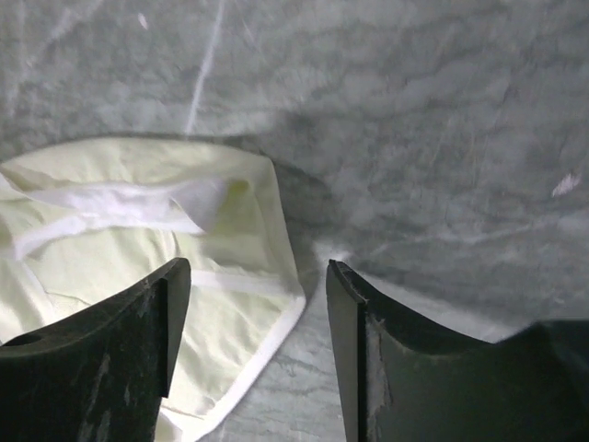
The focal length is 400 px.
In terms of distance from the camera, does the surface at (324, 421) exceed the surface at (90, 343)?
Yes

Range to the surface at (98, 419), in centimetres? Digits only.
7.3

From where this photo was taken, how far away is the surface at (334, 113), in centimetres? Digits only.
13.9

Depth of the surface at (15, 261) from the viewer, in centimetres? Digits only.
25.1

How far does the camera sit from the surface at (192, 105), in centimetres? Digits only.
16.1

What's the 3D distance the surface at (192, 105) to the surface at (334, 113), in centimetres? Digits only.
6.1

